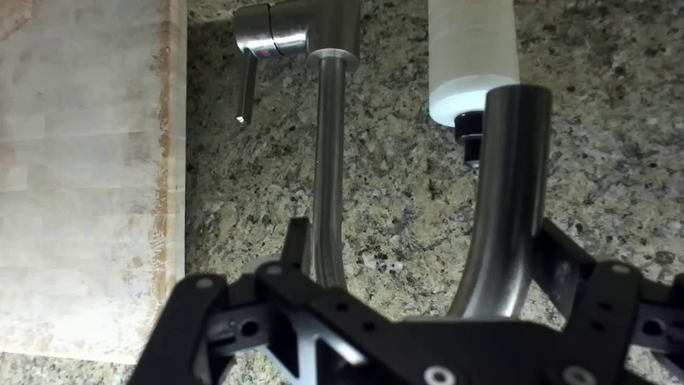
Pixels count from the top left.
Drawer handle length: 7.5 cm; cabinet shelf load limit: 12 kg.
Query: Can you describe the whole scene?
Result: A brushed metal faucet with a lever handle and a curved pipe is seen against a speckled granite surface. A pale, worn-looking panel with brownish marks is on the left, and a white cylindrical object with a black end is near the top. Black gripper parts fill the bottom of the view.
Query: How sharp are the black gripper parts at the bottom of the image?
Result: Somewhat blurry
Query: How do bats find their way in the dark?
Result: Many bats use echolocation, making sounds and listening for the echoes.
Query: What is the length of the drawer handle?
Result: 7.5 cm
Query: Give the depth of the surface at <60, 106> relative to the camera.
Result: The camera is 39 cm from the surface at <60, 106>.
Query: What's the camera's distance to the surface at <553, 49>?
Result: The camera is 35 cm from the surface at <553, 49>.
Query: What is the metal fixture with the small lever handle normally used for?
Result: Turning on and directing water
